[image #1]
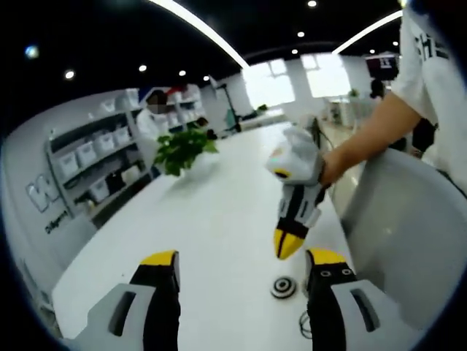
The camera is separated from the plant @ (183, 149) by 73 cm.
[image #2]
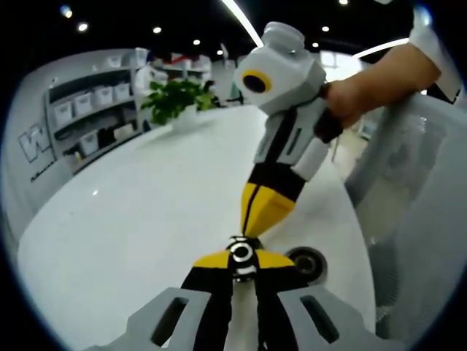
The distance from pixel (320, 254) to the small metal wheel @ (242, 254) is 7 cm.
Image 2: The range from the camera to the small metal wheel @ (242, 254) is 12 cm.
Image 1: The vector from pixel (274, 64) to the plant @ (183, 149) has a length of 489 cm.
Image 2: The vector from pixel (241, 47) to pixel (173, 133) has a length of 498 cm.
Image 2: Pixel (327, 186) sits 22 cm from the camera.
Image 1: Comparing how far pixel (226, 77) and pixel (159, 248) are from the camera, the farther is pixel (226, 77).
